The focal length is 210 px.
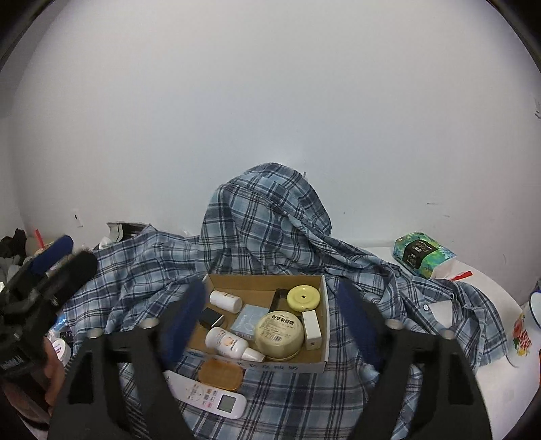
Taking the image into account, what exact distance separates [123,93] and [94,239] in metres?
0.676

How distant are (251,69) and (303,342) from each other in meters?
0.548

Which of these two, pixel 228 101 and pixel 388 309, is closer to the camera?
pixel 388 309

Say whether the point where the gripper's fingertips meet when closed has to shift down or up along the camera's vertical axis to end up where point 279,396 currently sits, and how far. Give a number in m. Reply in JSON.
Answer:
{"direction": "down", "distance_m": 0.191}

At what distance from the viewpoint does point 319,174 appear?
45.7 cm

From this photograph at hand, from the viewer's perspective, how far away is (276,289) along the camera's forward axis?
38.1 cm

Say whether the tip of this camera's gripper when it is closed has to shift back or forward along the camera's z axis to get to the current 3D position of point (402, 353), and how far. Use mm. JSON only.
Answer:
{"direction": "back", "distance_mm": 78}

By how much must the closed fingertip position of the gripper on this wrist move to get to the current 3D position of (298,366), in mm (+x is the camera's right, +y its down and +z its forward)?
(36, 145, 95)

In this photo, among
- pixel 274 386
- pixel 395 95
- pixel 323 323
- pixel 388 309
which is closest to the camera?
pixel 274 386

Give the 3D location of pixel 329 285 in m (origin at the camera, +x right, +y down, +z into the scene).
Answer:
(0.112, 0.112, 0.367)

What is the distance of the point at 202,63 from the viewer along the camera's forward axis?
0.371 m

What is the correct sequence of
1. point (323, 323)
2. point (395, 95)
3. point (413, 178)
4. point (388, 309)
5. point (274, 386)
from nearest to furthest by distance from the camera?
point (274, 386)
point (388, 309)
point (323, 323)
point (395, 95)
point (413, 178)

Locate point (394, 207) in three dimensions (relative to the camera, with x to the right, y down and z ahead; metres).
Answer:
(0.316, -0.046, 0.456)

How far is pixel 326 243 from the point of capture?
34.7 cm

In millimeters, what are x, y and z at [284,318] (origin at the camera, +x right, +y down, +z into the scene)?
(22, 136, 285)

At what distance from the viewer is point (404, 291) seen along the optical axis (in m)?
0.293

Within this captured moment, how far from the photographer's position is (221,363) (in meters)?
0.249

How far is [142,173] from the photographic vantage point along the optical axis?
52.6 centimetres

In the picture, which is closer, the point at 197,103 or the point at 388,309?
the point at 388,309

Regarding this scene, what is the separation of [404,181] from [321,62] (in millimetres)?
339

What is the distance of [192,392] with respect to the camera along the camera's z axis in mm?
202

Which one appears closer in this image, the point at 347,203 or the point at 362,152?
the point at 362,152

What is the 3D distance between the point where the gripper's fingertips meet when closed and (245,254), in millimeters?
280

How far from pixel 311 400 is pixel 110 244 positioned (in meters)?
0.584

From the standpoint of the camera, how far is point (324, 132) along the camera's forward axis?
41.4cm

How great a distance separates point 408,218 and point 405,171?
127 millimetres

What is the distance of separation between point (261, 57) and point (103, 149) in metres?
0.586
